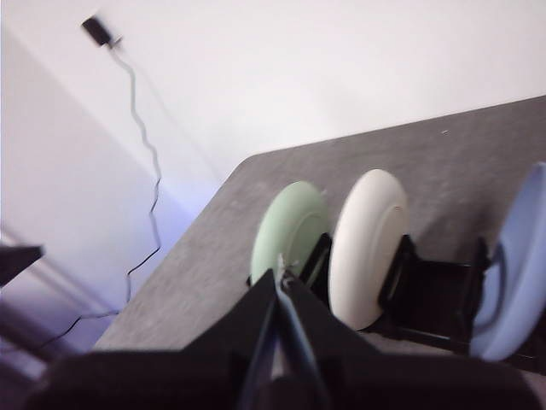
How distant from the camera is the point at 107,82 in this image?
133.4 centimetres

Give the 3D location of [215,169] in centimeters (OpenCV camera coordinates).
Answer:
(-23.3, -12.4, 138.9)

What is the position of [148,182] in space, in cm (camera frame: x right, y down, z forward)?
(-55.7, -9.1, 163.8)

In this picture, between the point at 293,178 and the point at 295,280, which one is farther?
the point at 293,178

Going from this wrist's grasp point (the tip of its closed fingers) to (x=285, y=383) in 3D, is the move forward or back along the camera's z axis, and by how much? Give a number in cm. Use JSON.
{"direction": "back", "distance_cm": 7.3}

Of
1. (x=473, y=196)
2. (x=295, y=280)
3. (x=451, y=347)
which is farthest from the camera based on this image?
(x=473, y=196)

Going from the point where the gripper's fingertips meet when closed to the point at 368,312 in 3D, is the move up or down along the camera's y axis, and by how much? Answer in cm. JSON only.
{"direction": "down", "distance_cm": 9.9}

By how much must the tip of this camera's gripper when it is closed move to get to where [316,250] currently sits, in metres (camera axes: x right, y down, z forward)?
(0.055, 0.045, 0.450)

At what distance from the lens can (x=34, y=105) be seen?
1406mm

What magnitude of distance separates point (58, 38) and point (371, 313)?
1.367 metres

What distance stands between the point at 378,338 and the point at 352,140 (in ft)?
1.745

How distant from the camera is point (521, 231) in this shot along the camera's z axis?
1.413 feet

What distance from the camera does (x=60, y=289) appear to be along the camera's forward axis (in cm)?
153.6

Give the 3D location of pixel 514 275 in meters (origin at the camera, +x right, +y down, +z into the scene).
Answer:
(0.264, 0.081, 0.436)

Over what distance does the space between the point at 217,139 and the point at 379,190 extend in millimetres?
913

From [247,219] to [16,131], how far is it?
1034mm

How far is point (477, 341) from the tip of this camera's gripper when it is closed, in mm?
364

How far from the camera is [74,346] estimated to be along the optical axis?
1.500 meters

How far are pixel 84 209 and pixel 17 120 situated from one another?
1.288 ft

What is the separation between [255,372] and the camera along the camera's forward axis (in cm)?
8.5

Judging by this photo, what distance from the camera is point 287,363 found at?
0.104 meters

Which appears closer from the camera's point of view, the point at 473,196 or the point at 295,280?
the point at 295,280

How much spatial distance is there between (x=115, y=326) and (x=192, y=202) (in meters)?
0.834

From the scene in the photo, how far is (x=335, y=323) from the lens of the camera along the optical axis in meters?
0.093

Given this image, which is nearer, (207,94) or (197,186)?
(207,94)

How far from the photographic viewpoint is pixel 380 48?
74.9 cm

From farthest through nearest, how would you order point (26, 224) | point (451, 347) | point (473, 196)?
1. point (26, 224)
2. point (473, 196)
3. point (451, 347)
